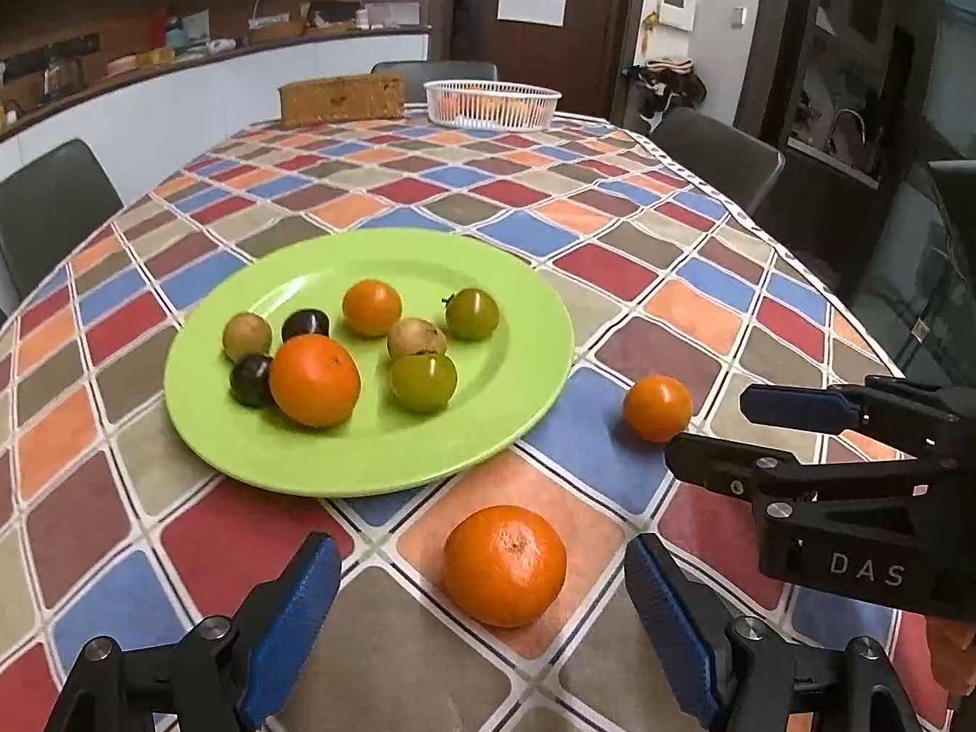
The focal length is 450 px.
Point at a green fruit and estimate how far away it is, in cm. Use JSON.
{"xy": [425, 377], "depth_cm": 18.8}
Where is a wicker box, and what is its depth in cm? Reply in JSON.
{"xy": [372, 94], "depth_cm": 69.0}
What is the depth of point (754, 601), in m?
0.151
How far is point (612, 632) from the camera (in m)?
0.144
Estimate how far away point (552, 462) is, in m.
0.194
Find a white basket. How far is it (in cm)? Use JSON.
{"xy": [466, 104], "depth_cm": 65.9}
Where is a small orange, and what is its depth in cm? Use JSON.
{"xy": [502, 555], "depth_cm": 13.0}
